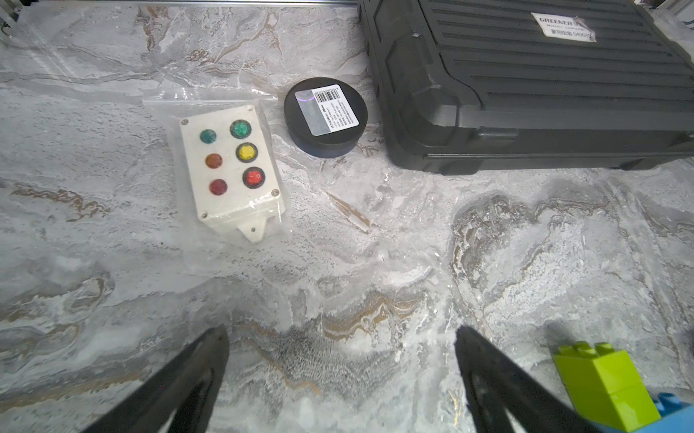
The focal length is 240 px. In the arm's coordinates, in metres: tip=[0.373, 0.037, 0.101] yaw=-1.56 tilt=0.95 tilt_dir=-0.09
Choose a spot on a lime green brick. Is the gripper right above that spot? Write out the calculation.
Lime green brick: at (625, 409)
Going straight down, the gripper lands at: (323, 339)
Offset right in the image ≈ 0.195 m
Offset up in the image ≈ -0.038 m
Image right, in the arm's axes = (cos(yaw), sin(yaw)) = (cos(-1.56), sin(-1.56)) = (0.011, -1.000)
Image up, in the arm's axes = (-sin(yaw), cos(yaw)) = (1.000, 0.011)
Move = offset right * image right + offset up * image up = 0.195 * (0.011, -1.000) + (-0.038) * (1.000, 0.011) = (-0.036, -0.195) m
Goal = tip + move = (0.373, 0.037) + (-0.036, -0.195) = (0.337, -0.158) m
Distance to move = sqrt((-0.036)^2 + (-0.195)^2) = 0.198 m
Lined up (within 0.02 m)? 0.198 >= 0.02, so no
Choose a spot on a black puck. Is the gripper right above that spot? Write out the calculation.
Black puck: at (326, 114)
Going straight down, the gripper lands at: (323, 339)
Offset right in the image ≈ -0.005 m
Offset up in the image ≈ 0.182 m
Image right, in the arm's axes = (cos(yaw), sin(yaw)) = (cos(-1.56), sin(-1.56)) = (0.011, -1.000)
Image up, in the arm's axes = (-sin(yaw), cos(yaw)) = (1.000, 0.011)
Move = offset right * image right + offset up * image up = -0.005 * (0.011, -1.000) + 0.182 * (1.000, 0.011) = (0.182, 0.007) m
Goal = tip + move = (0.373, 0.037) + (0.182, 0.007) = (0.555, 0.044) m
Distance to move = sqrt(0.182^2 + 0.007^2) = 0.182 m
Lined up (within 0.02 m)? 0.182 >= 0.02, so no
